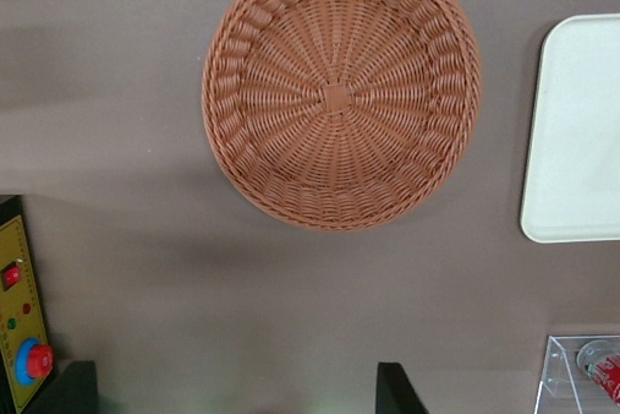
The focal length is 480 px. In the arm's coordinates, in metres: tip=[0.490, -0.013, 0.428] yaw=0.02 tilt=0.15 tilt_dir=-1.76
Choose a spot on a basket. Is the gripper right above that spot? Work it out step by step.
Basket: at (340, 88)
Where the gripper would land: (274, 153)
Error right in the picture ~ 0.075 m
Error up in the picture ~ 0.073 m
Picture right, in the arm's axes = (cos(yaw), sin(yaw)) = (cos(0.02), sin(0.02)) = (1.000, 0.020)
Picture up, in the arm's axes = (-sin(yaw), cos(yaw)) = (-0.020, 1.000)
Move = error right * picture right + error up * picture up = 0.075 * (1.000, 0.020) + 0.073 * (-0.020, 1.000) = (0.074, 0.074) m
Goal = tip + move = (0.490, -0.013) + (0.074, 0.074) = (0.564, 0.061) m
Length of the move = sqrt(0.074**2 + 0.074**2) = 0.105 m
Lined up (within 0.02 m)? 0.105 >= 0.02, so no
